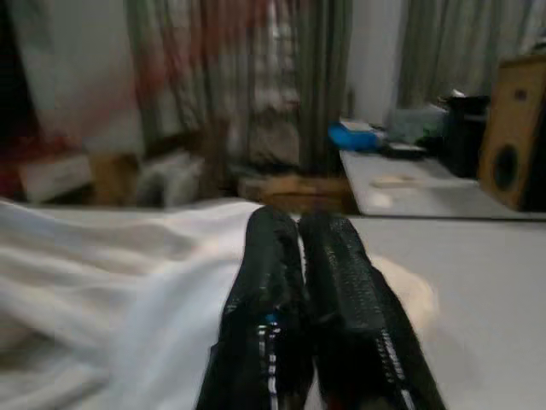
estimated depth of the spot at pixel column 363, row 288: 63 mm
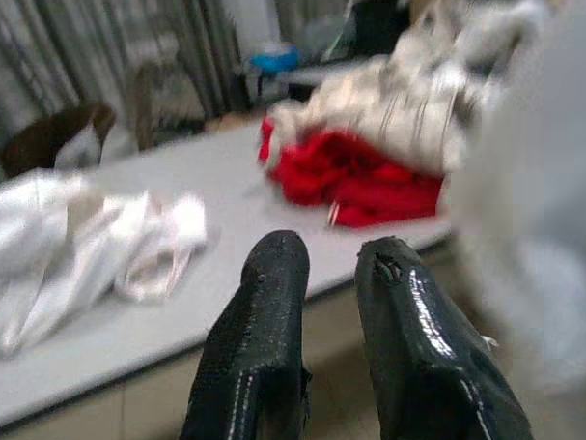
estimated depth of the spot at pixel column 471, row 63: 537 mm
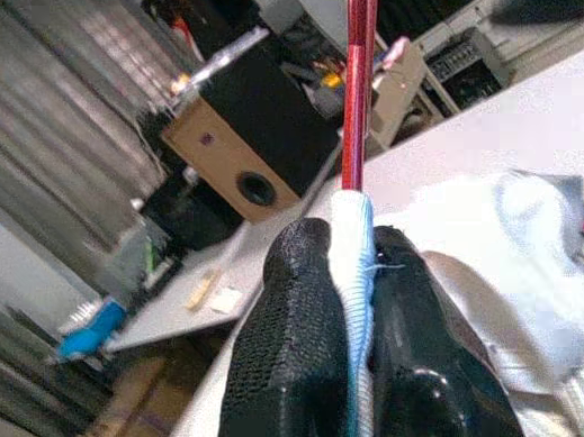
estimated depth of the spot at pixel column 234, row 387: 62 mm
